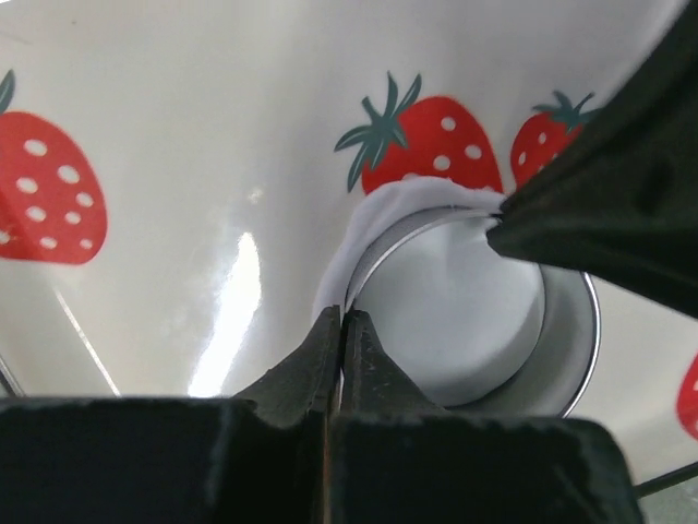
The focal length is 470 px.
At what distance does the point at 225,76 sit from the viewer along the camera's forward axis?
0.151m

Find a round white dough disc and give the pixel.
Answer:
(455, 300)

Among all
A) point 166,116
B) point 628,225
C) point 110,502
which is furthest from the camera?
point 166,116

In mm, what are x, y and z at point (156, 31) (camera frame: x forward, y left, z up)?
(150, 60, 72)

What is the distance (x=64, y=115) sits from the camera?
5.93 inches

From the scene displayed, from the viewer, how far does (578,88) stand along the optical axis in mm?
163

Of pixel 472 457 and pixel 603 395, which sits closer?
pixel 472 457

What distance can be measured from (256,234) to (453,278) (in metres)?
0.070

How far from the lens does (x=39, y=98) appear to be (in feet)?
0.490

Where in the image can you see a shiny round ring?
[570,329]

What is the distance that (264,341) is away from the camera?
173mm

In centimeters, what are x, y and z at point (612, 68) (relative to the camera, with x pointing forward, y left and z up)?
(16.1, -9.3, 6.8)

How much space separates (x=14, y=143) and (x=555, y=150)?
0.181m

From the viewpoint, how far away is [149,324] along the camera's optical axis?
167 millimetres

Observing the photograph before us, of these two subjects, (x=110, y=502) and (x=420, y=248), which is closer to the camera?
(x=110, y=502)

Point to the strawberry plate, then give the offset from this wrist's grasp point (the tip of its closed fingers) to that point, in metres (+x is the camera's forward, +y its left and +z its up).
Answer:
(159, 164), offset (0.006, 0.062, 0.050)

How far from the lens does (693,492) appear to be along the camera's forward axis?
0.208m

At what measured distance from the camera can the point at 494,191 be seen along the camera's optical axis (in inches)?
6.68

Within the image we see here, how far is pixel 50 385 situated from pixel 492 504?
18.5cm

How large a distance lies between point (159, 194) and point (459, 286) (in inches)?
4.20
